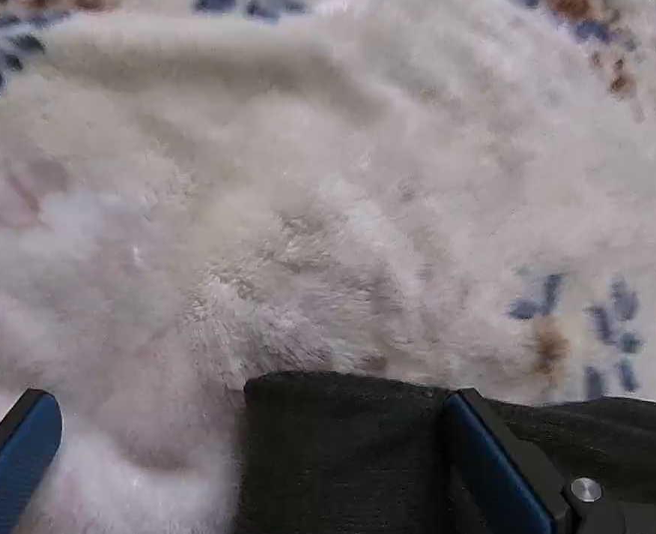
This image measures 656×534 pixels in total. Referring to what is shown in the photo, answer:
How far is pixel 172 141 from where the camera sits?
121 millimetres

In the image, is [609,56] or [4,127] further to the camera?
[609,56]

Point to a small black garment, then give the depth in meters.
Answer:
[343, 533], 0.105 meters

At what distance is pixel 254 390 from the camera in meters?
0.12

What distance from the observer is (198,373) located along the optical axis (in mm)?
111

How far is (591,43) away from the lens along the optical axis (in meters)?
0.24

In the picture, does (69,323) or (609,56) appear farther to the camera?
(609,56)

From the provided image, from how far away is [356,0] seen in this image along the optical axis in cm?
16.5

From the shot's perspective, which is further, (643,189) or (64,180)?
(643,189)

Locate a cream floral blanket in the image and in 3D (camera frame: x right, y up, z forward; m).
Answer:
(171,137), at (-0.043, 0.036, 0.121)

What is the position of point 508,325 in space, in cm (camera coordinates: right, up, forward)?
(6.7, -2.1, 16.1)

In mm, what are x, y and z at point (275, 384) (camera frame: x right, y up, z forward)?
(-13, -31, 119)

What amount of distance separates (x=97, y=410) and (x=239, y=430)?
0.04 meters

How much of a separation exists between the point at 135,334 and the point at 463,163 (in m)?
0.13

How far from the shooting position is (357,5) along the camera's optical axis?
0.16m

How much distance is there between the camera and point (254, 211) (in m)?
0.13

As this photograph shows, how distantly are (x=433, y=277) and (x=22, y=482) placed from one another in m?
0.13

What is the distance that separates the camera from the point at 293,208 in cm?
13.2

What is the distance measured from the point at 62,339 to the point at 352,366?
3.10 inches
